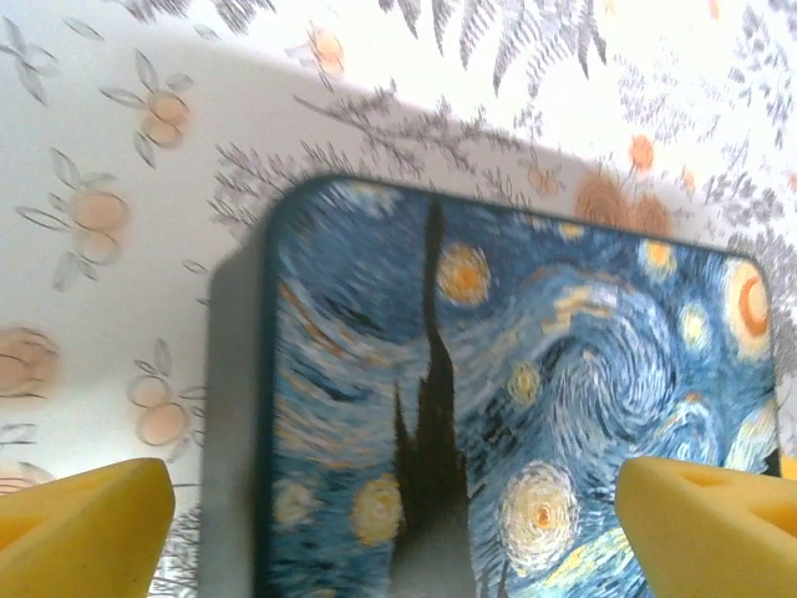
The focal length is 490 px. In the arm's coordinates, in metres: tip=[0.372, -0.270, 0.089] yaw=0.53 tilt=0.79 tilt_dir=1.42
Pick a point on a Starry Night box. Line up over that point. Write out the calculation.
Starry Night box: pixel (441, 370)
Going straight down, the gripper lands at: (412, 477)
Offset right in the image ≈ 0.003 m
Offset up in the image ≈ 0.021 m
Image right, in the arm's axes = (cos(yaw), sin(yaw)) = (cos(0.53), sin(0.53)) = (0.863, 0.506)
Image up, in the arm's axes = (-sin(yaw), cos(yaw)) = (-0.506, 0.863)
Move = offset right × image right + offset up × image up = 0.003 × (0.863, 0.506) + 0.021 × (-0.506, 0.863) = (-0.008, 0.020) m
New position = tip + move = (0.372, -0.270) + (-0.008, 0.020) = (0.364, -0.250) m
Length of the move = √((-0.008)² + 0.020²) = 0.022 m
Lined up to begin with (within 0.02 m)? 0.022 ≥ 0.02, so no
